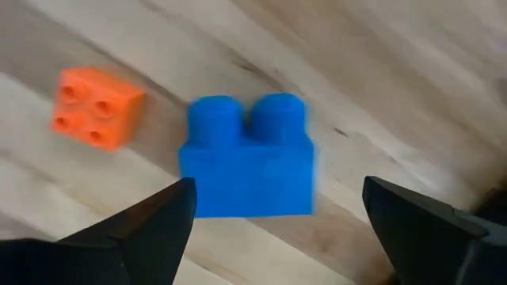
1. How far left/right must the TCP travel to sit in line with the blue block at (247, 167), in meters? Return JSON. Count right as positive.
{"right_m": -0.016}
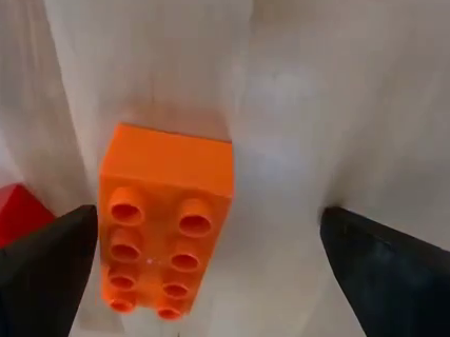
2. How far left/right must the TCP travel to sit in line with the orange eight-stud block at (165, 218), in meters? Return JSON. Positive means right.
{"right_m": -0.014}
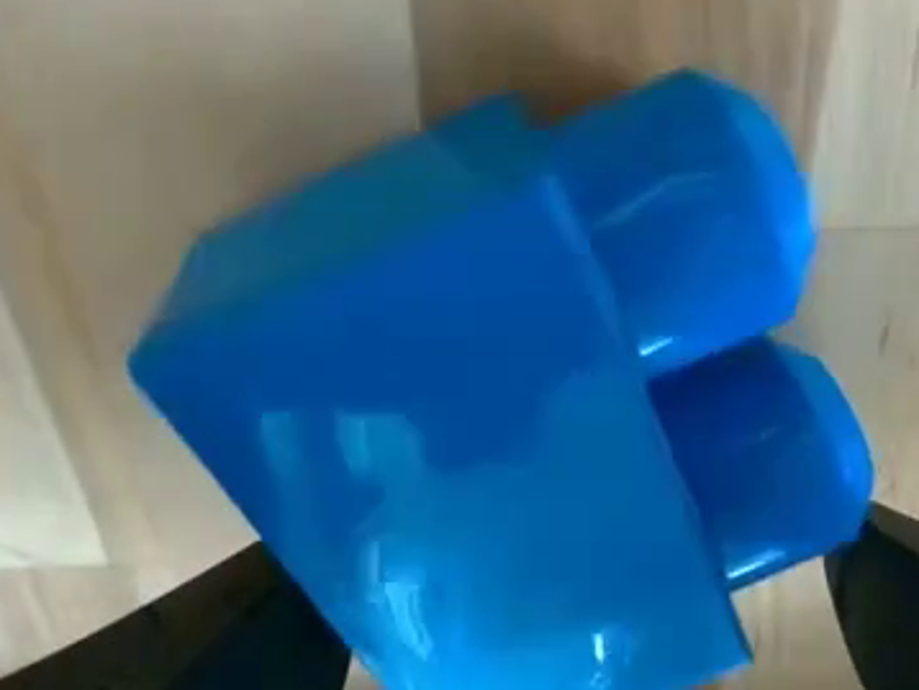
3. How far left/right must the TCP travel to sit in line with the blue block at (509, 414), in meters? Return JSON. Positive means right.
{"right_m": -0.012}
